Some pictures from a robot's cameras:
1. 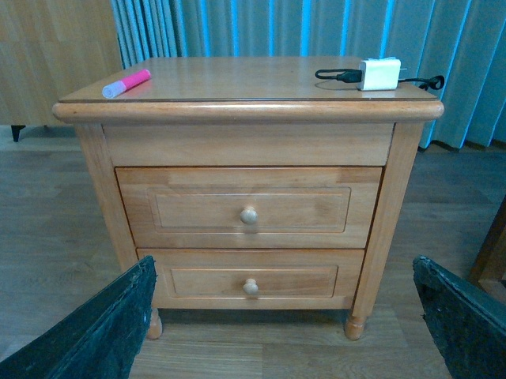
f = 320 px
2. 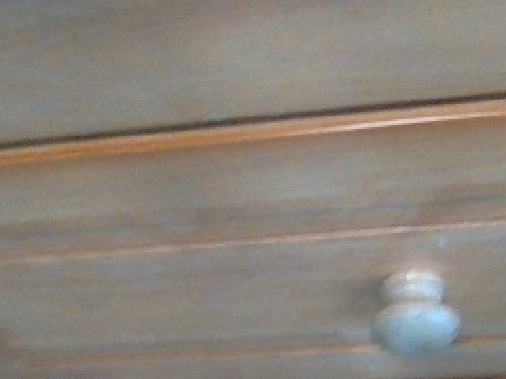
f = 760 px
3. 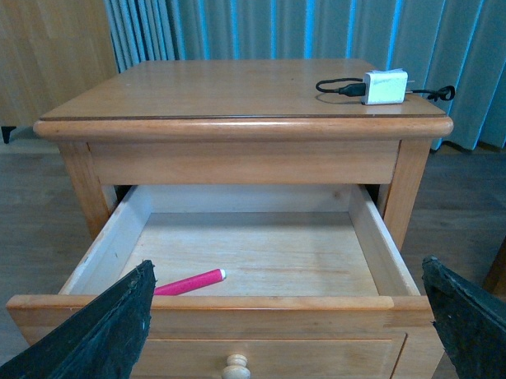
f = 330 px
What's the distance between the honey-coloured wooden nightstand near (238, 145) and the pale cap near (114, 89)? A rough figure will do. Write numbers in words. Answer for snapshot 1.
seventeen centimetres
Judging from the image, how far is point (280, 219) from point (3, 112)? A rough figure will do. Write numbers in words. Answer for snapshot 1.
one hundred seventy-one centimetres
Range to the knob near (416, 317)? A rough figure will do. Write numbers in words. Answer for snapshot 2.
twenty centimetres
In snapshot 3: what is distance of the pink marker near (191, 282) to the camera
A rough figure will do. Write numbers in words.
forty-one centimetres
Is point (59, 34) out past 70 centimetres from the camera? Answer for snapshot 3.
yes
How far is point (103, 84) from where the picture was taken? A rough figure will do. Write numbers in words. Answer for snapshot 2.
sixteen centimetres
